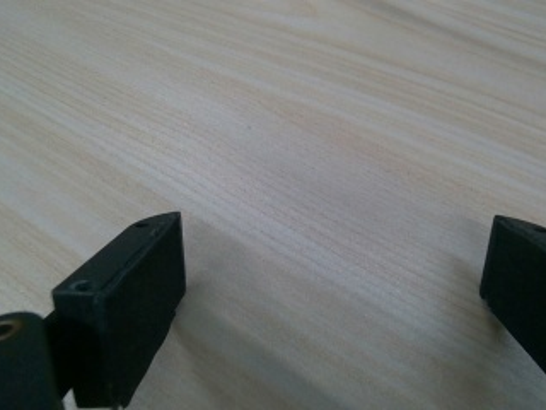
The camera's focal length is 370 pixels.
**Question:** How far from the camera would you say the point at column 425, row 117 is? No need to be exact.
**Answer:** Approximately 0.13 m.

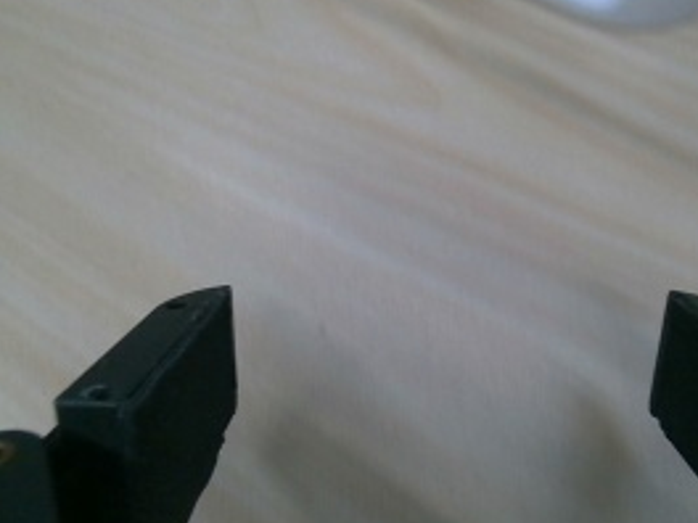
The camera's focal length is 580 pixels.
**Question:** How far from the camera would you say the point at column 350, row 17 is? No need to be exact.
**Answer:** Approximately 0.17 m.

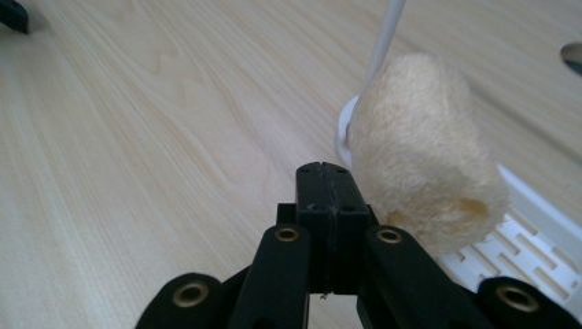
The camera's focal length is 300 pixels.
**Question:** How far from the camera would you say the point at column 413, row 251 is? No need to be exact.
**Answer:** Approximately 0.06 m.

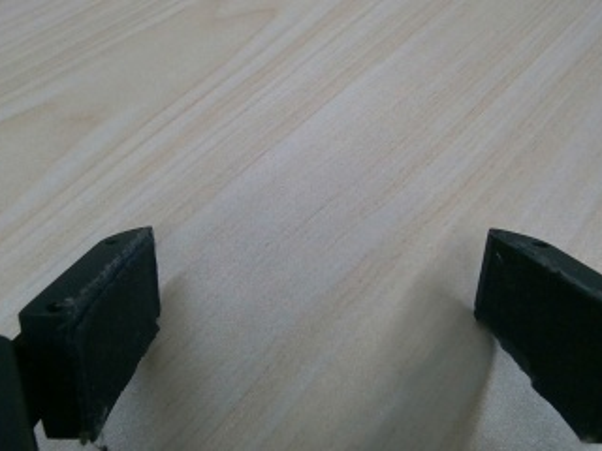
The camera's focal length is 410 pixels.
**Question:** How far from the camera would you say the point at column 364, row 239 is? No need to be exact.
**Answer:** Approximately 0.12 m.

